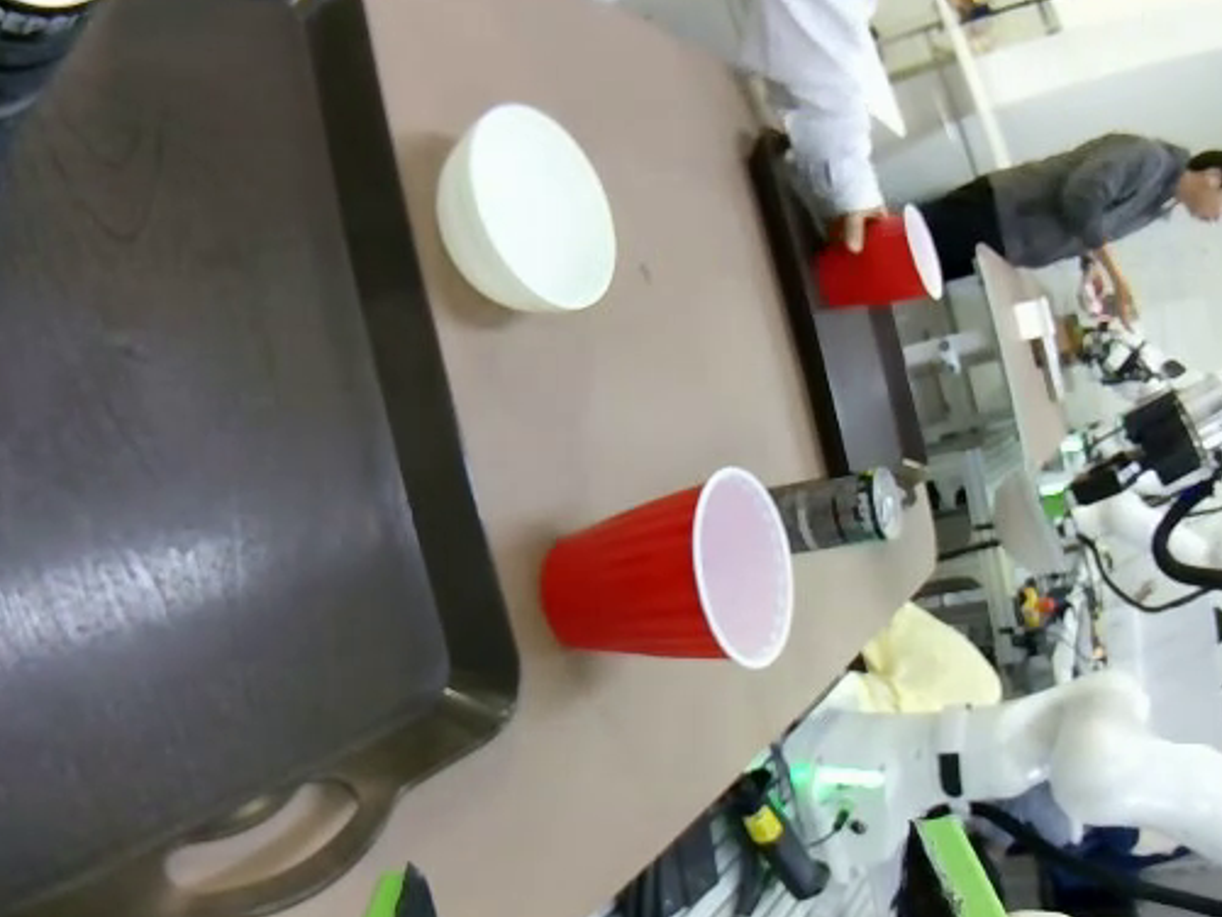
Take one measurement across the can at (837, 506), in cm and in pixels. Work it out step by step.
Real size ~ 4.7 cm
Opposite edges: (832, 478), (846, 545)
Size in the image = sqrt((846 - 832)**2 + (545 - 478)**2) = 68 px
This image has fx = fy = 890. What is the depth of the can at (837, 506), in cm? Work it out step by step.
Depth = focal length * real size / size in the image = 890 * 4.7 / 68 = 61.5 cm
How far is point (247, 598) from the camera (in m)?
0.309
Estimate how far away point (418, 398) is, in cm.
38.1
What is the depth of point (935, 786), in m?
0.942
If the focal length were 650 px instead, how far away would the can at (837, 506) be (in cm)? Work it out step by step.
Depth = focal length * real size / size in the image = 650 * 4.7 / 68 = 44.9 cm
